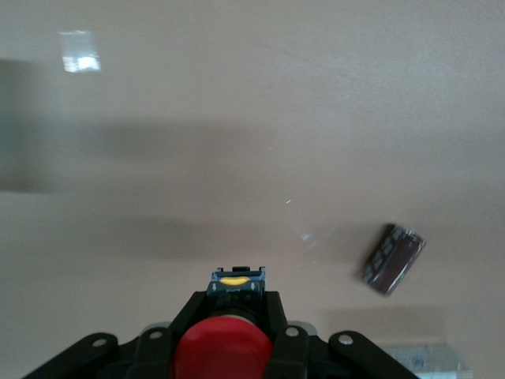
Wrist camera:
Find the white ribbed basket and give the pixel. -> not visible
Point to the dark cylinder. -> (392, 259)
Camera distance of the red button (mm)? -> 108
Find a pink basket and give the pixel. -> not in frame
